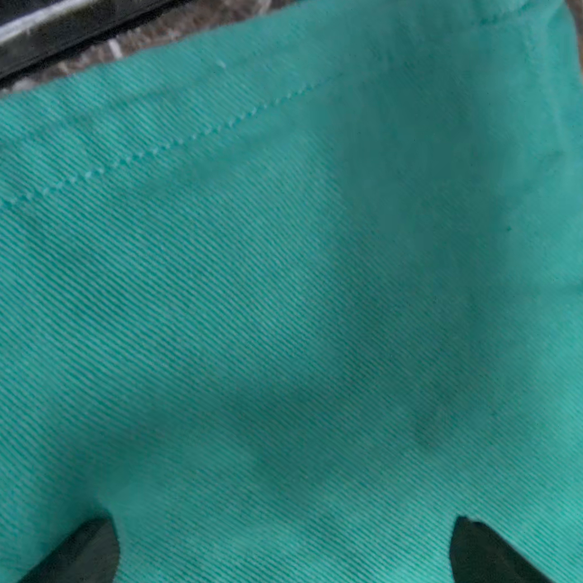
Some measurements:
Q: Compute the displacement from the fingertips to the cloth @ 236,292 in the end-effector frame. Reply in plain English.
A: Approximately 13 millimeters to the left, 50 millimeters up and 34 millimeters forward.
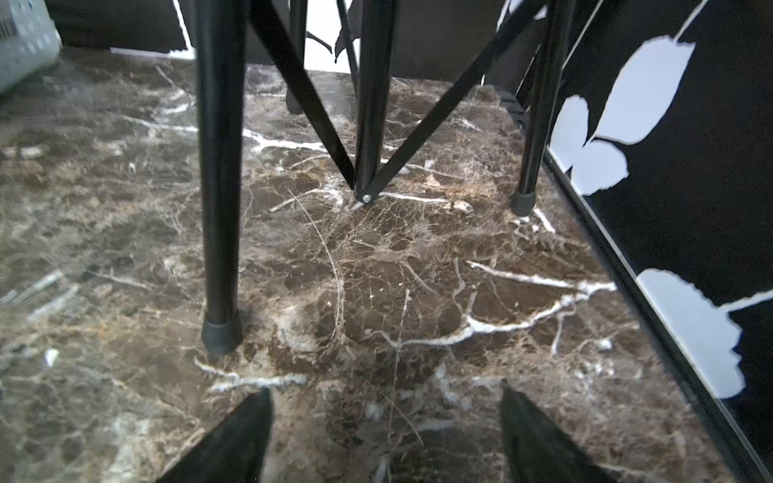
Q: Compute the displacement from the fingertips to the leg @ 221,17 in the end-effector frame. Reply in plain English.
A: Approximately 45 millimeters to the left, 107 millimeters up and 30 millimeters forward.
